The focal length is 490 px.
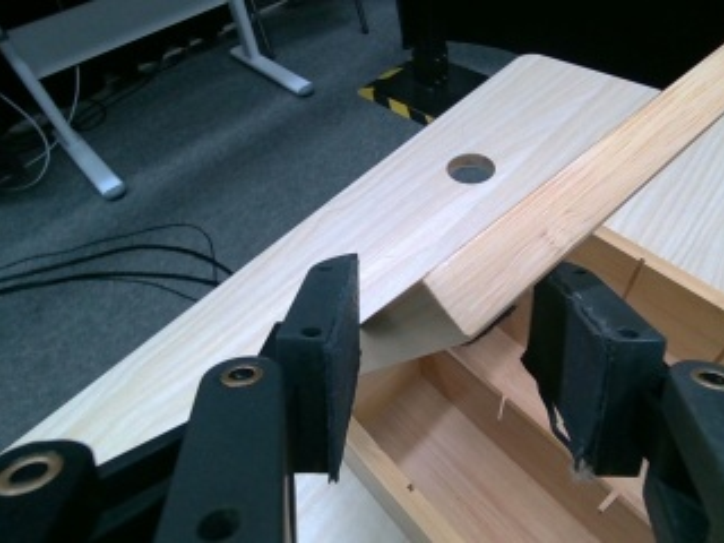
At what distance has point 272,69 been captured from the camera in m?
1.897

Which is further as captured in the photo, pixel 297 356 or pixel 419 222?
pixel 419 222

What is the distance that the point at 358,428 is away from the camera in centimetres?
26.1

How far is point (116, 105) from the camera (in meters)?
1.949

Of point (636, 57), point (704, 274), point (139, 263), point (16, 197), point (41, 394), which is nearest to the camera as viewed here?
point (704, 274)

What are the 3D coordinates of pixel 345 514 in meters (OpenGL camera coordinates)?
(-0.010, -0.153, -0.309)

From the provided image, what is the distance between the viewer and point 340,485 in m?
0.320

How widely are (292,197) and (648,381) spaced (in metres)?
1.435

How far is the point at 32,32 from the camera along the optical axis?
1538 millimetres

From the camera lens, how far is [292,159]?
1.586 metres

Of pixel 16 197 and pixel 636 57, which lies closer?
pixel 636 57

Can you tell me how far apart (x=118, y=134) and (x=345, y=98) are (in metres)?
0.815

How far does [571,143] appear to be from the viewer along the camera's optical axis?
1.671 feet

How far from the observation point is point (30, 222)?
1542 millimetres

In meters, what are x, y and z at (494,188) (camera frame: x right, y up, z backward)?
(0.133, 0.083, -0.480)

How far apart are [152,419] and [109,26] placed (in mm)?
1720

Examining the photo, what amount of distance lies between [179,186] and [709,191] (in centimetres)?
144.9
